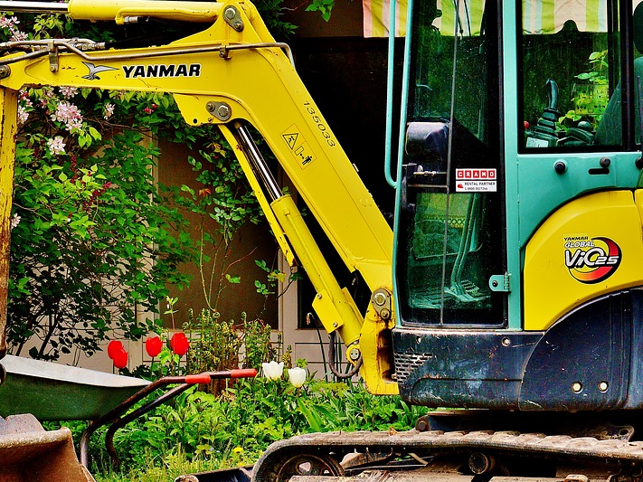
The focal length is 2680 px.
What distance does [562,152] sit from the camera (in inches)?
457

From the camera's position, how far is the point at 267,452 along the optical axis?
12622mm

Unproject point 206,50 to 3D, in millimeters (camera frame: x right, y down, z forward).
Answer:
(-562, -934, 13128)

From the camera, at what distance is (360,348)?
12.7 m

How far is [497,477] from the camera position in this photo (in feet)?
38.8

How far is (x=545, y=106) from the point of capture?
11.6 meters

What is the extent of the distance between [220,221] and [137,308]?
911mm

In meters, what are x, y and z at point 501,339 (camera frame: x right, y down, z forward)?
(0.79, 0.43, 11.76)

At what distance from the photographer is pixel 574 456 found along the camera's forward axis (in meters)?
11.6

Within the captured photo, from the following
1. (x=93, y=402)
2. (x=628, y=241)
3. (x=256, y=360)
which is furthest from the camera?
(x=256, y=360)

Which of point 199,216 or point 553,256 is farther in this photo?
point 199,216

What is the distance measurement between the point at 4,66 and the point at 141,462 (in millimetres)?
3206

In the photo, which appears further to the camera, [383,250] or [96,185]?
[96,185]

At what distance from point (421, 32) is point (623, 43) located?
3.12ft

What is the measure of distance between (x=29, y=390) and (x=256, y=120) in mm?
2673

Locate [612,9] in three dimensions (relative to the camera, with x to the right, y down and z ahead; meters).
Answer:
(1.25, -1.00, 11.53)

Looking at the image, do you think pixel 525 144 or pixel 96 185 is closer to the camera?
pixel 525 144

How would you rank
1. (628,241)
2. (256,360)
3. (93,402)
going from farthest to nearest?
1. (256,360)
2. (93,402)
3. (628,241)

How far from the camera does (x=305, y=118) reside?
13105mm

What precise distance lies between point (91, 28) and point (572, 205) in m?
7.40

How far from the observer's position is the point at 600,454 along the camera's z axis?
36.9ft

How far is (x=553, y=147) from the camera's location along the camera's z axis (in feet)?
38.2

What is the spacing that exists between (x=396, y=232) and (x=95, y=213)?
18.2 feet
